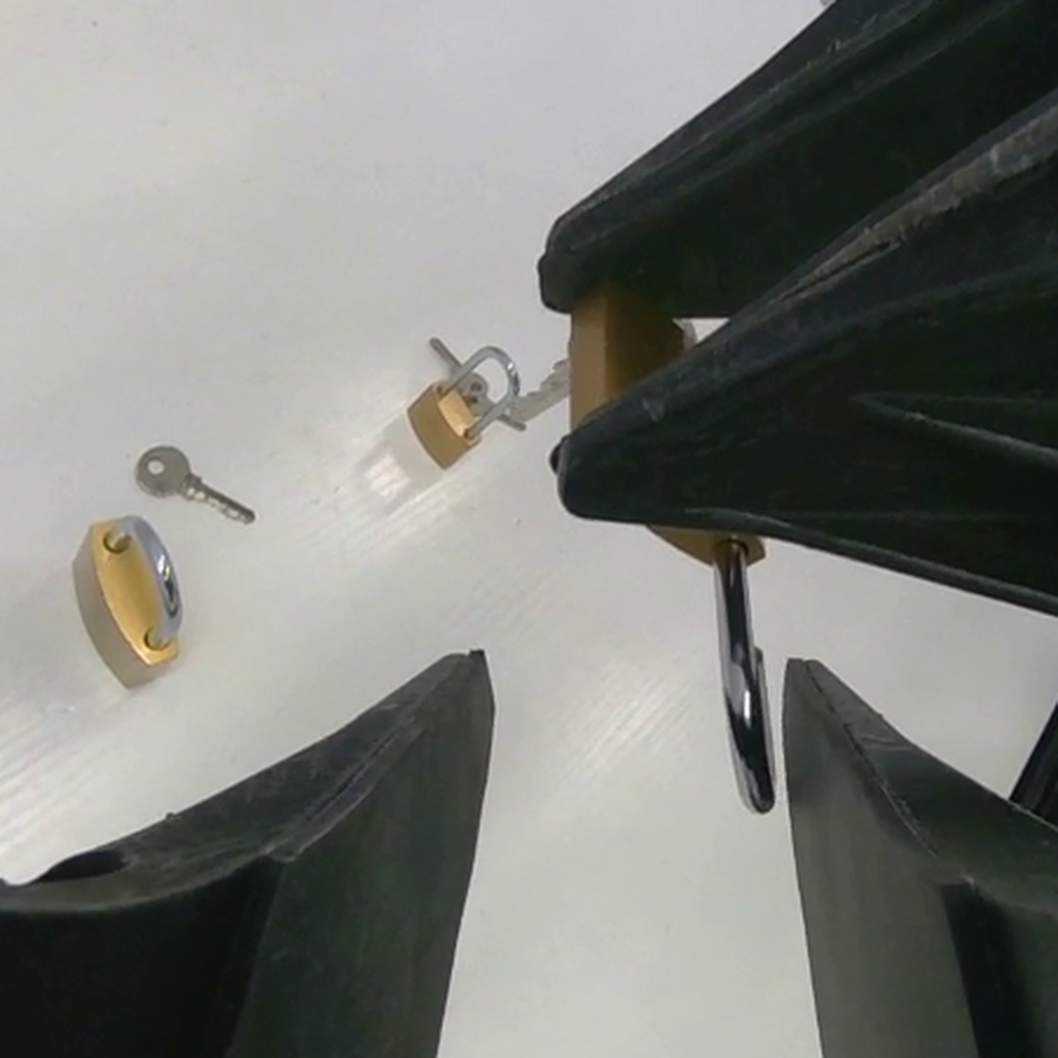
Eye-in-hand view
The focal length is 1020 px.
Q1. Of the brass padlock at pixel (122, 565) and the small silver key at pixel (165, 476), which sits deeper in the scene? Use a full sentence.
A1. Between the brass padlock at pixel (122, 565) and the small silver key at pixel (165, 476), the more distant from the lens is the small silver key.

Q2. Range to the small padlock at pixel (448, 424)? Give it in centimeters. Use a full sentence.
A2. The z-distance from the camera to the small padlock at pixel (448, 424) is 41.6 cm.

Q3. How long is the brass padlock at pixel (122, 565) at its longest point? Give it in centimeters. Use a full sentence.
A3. End to end, the brass padlock at pixel (122, 565) spans about 5.1 cm.

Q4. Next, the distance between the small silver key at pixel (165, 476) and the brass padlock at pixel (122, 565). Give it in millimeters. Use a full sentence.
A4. Going straight from the small silver key at pixel (165, 476) to the brass padlock at pixel (122, 565) covers 62 mm.

